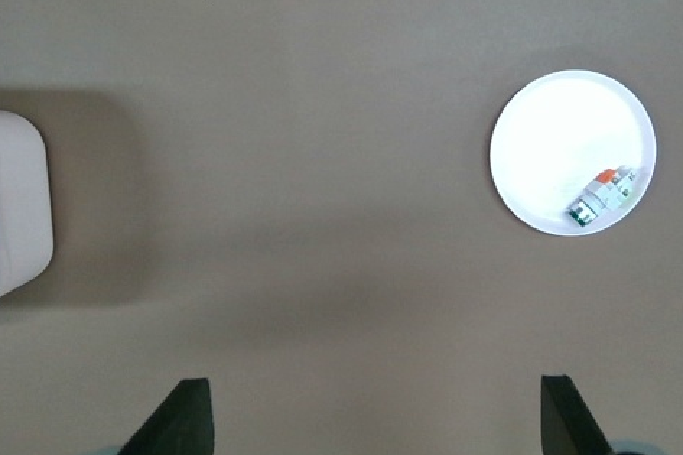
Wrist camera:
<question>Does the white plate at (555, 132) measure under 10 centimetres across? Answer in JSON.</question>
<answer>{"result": false}</answer>
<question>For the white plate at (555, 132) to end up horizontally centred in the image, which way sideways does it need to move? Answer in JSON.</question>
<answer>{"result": "left"}</answer>
